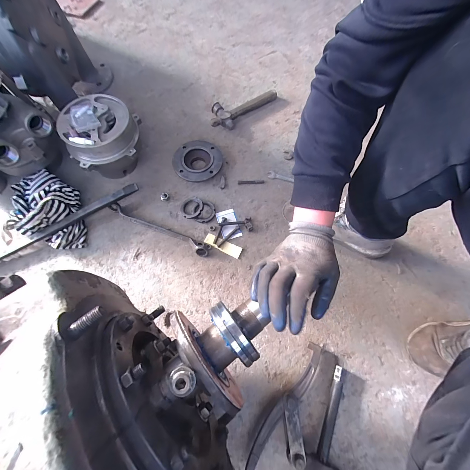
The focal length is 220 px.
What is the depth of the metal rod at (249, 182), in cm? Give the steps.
Edge pixels: (237, 182), (265, 182)
Real size across the line of sight ≈ 8.7 cm
Apparent size = 265 − 237 = 28 px
Distance = focal length × real size / apparent size = 220 × 8.7 / 28 = 68.4 cm
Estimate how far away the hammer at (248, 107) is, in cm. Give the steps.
Edge pixels: (211, 112), (277, 97)
Real size across the line of sight ≈ 24.2 cm
Apparent size = √((277 − 211)² + (112 − 97)²) = 68 px
Distance = focal length × real size / apparent size = 220 × 24.2 / 68 = 78.3 cm
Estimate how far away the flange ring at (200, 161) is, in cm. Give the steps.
Edge pixels: (171, 162), (223, 162)
Real size across the line of sight ≈ 16.3 cm
Apparent size = 223 − 171 = 52 px
Distance = focal length × real size / apparent size = 220 × 16.3 / 52 = 69.0 cm
